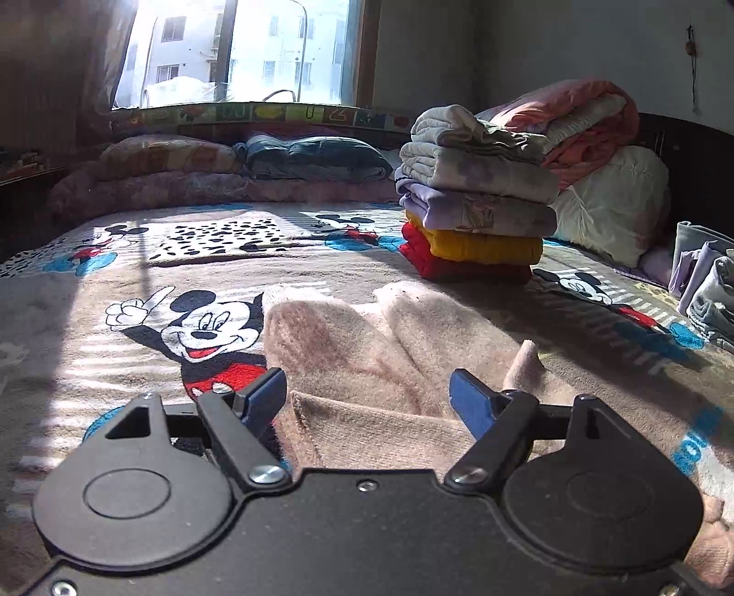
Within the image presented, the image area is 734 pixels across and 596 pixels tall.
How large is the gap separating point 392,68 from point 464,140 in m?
1.486

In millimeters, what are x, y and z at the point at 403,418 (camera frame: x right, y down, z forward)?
(20, 71, 187)

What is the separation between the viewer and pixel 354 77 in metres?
1.517

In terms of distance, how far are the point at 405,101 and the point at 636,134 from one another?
1217 millimetres

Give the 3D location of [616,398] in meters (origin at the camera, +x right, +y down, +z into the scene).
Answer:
(0.243, 0.100, 0.260)

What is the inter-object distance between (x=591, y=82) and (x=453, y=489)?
4.015ft

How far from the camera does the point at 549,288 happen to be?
529 millimetres

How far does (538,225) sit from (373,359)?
351 millimetres

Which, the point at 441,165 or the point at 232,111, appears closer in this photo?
the point at 441,165

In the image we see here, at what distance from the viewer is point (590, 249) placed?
2.553ft

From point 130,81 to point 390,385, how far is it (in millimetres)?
1751

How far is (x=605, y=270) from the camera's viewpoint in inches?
26.37

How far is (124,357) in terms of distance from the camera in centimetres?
25.7

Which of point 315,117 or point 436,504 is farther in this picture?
point 315,117

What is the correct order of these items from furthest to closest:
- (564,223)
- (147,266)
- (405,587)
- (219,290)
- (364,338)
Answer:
(564,223) > (147,266) > (219,290) > (364,338) > (405,587)

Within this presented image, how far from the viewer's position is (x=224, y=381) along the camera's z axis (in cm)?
25.0

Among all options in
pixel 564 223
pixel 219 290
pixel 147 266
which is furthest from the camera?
pixel 564 223

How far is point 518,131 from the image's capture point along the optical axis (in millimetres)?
872

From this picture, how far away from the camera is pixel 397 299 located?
34.3 centimetres

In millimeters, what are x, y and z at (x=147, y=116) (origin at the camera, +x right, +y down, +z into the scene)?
(-990, -802, 1132)

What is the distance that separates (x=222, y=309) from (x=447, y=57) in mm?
1976

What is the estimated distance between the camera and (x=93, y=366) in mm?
234

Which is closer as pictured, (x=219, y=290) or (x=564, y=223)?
(x=219, y=290)
